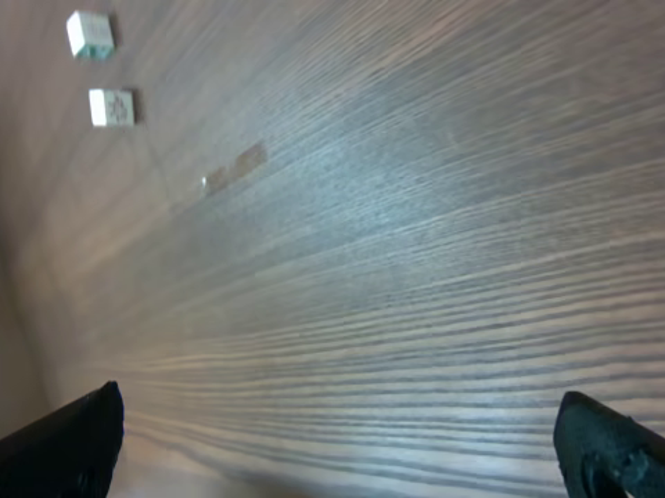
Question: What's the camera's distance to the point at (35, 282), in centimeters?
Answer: About 77.3 centimeters

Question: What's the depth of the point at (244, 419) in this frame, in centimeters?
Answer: About 42.0 centimeters

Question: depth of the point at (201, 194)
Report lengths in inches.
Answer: About 15.5 inches

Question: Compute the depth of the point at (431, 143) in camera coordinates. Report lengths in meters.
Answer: About 0.242 meters

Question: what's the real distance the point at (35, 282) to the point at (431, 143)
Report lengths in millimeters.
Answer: About 783 millimeters

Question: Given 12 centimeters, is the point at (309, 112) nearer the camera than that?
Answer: No

